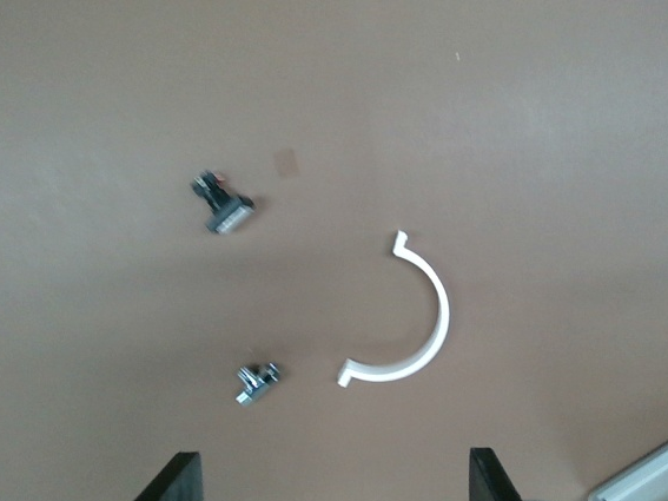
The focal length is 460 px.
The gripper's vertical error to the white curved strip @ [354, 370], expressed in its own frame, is 6.9 cm down.
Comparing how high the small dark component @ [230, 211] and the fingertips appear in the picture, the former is higher.
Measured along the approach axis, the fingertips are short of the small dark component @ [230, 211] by 33.9 cm.
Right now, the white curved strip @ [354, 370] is 37.9 cm from the gripper tips.
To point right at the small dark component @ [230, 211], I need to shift 13.7 cm left and 11.5 cm up.
